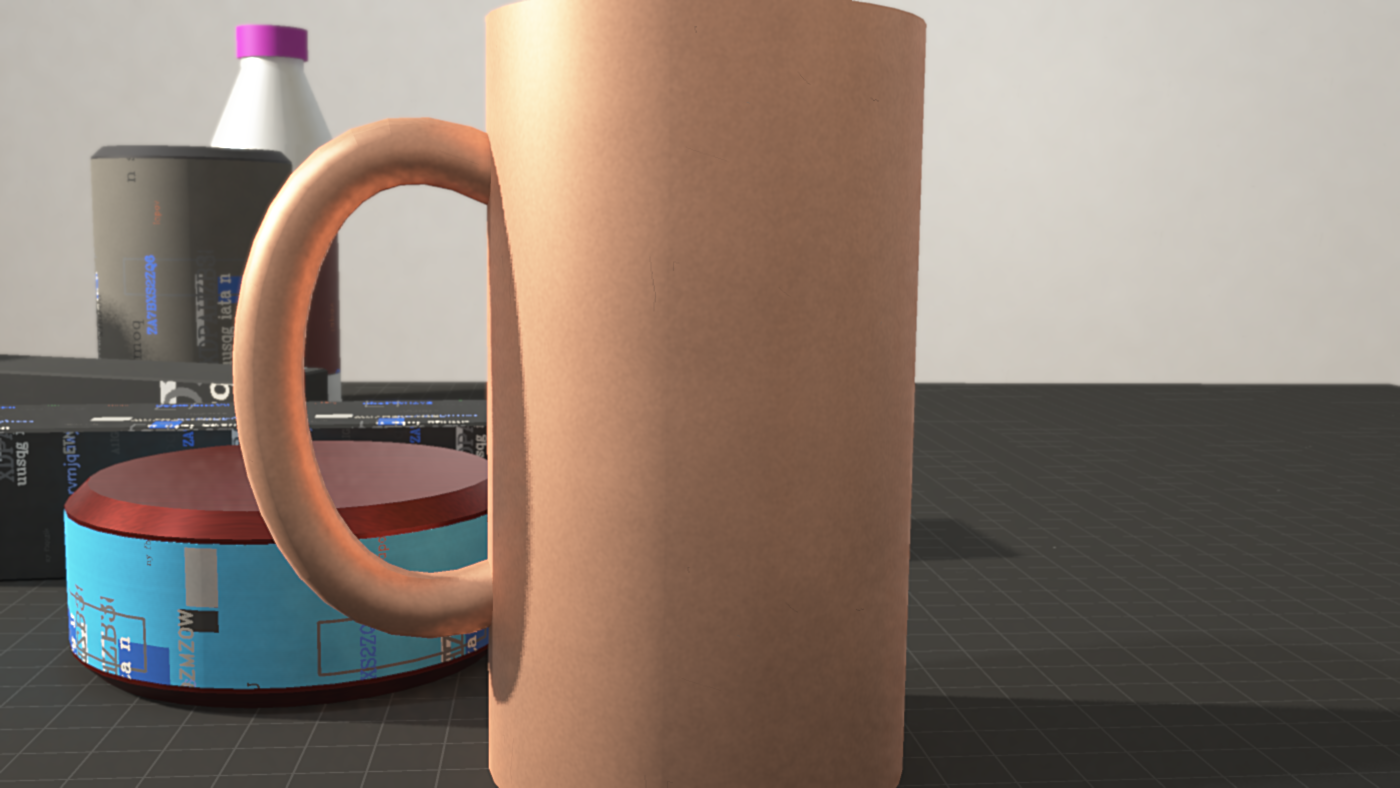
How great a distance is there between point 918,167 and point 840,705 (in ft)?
0.256

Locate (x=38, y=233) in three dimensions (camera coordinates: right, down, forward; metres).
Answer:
(-1.617, -0.392, 3.444)

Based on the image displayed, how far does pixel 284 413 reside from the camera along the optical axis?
203 mm

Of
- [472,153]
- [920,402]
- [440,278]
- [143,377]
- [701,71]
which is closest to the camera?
[701,71]

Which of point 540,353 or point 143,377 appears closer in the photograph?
point 540,353

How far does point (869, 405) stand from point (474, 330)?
9.339ft

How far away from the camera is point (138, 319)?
0.522 meters

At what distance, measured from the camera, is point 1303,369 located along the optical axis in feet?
7.795

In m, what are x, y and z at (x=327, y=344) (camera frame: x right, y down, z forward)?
(-0.164, -0.022, 0.620)

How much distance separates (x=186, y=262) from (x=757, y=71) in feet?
1.281

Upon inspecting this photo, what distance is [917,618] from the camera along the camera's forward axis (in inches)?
12.10

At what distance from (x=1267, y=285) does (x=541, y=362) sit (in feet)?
7.893

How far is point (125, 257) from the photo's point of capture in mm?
521

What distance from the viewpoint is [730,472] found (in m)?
0.188

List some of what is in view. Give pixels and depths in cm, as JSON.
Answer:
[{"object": "can", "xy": [231, 596], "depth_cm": 23.9}]

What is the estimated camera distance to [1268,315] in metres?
2.388

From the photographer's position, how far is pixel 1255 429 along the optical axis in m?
0.602

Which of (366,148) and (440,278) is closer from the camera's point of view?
(366,148)
